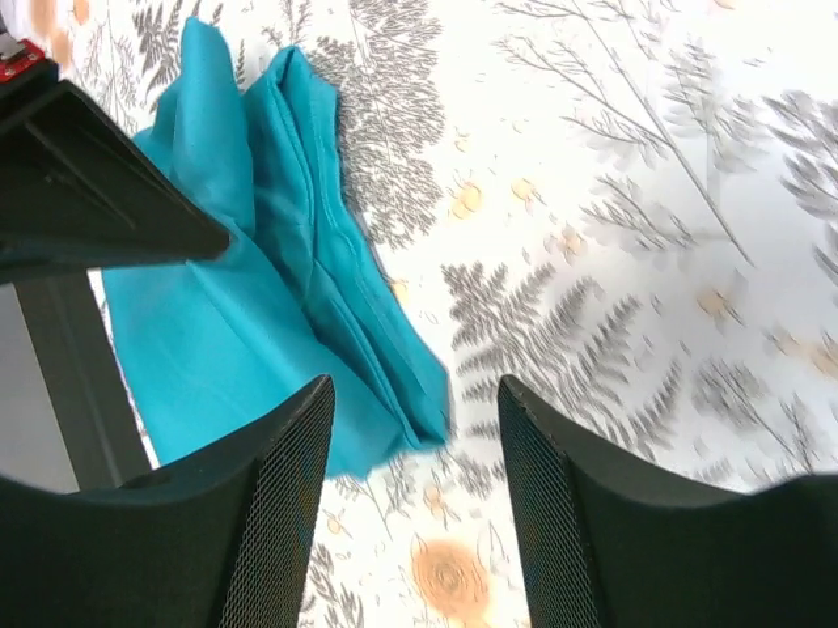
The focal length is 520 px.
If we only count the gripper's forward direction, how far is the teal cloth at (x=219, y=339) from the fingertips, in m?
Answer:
About 0.087 m, forward only.
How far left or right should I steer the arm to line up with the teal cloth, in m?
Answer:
0.106 m to the left to line up with the teal cloth.
